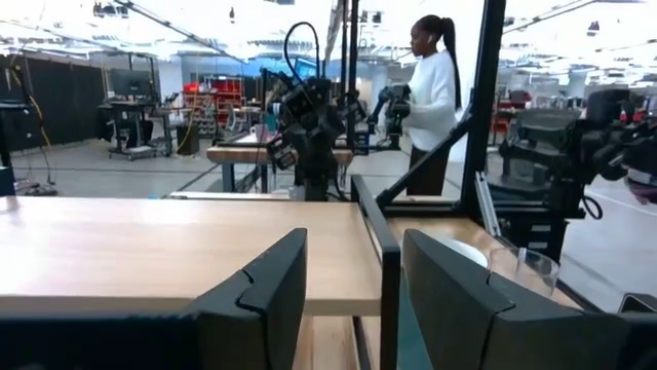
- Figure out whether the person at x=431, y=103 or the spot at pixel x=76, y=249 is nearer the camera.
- The spot at pixel x=76, y=249.
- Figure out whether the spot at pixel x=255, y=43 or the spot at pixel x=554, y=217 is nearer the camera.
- The spot at pixel x=554, y=217.
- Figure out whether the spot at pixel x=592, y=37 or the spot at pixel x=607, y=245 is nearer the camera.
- The spot at pixel x=607, y=245.
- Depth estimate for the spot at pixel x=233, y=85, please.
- Around 4.45 m.
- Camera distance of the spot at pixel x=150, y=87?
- Around 4.36 m.
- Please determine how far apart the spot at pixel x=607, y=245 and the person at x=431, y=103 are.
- Around 2.09 m.
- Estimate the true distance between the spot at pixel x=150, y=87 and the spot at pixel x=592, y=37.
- Around 5.46 m.
